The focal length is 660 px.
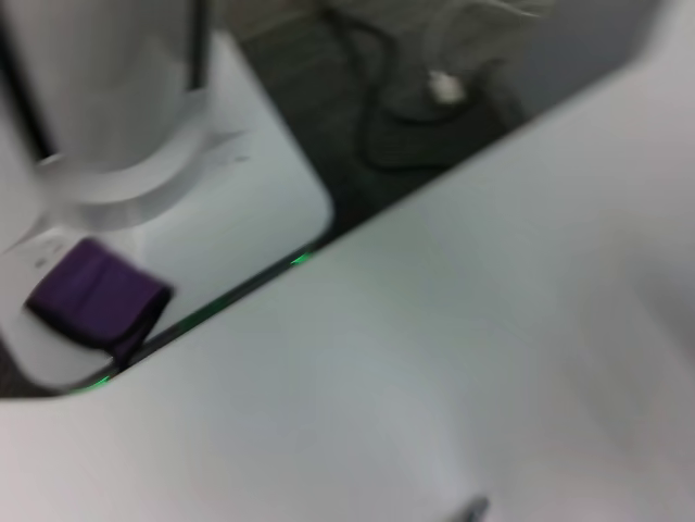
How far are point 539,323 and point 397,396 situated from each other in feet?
0.248

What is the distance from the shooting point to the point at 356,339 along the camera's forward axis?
11.06 inches

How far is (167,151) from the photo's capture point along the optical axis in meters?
0.723

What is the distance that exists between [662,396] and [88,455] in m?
0.249

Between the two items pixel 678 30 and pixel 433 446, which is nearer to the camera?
pixel 433 446

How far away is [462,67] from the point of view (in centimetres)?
131.1

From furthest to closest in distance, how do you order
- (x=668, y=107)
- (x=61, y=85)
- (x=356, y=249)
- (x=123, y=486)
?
(x=61, y=85) → (x=668, y=107) → (x=356, y=249) → (x=123, y=486)

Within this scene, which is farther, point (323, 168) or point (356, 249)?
point (323, 168)

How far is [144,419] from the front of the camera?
10.01 inches

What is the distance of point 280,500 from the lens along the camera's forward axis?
258 mm

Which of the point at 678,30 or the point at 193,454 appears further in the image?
the point at 678,30

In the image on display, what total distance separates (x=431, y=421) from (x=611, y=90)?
198 millimetres

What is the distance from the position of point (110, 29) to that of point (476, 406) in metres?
0.412

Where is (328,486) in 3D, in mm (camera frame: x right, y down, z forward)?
(-10, 89, 263)

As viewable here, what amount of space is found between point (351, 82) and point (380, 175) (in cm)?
19.2

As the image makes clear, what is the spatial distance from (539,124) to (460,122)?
976 millimetres

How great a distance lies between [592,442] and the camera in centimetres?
29.3

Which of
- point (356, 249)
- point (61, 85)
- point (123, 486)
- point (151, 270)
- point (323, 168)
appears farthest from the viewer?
point (323, 168)

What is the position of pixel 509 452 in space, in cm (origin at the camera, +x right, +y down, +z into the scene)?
(6.6, 8.1, 28.3)

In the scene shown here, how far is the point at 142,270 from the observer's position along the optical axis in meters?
0.790

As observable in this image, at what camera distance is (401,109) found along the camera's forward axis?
1.254 m

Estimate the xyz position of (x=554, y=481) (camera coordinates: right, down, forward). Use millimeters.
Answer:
(85, 94, 284)

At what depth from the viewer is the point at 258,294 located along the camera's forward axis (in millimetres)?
277
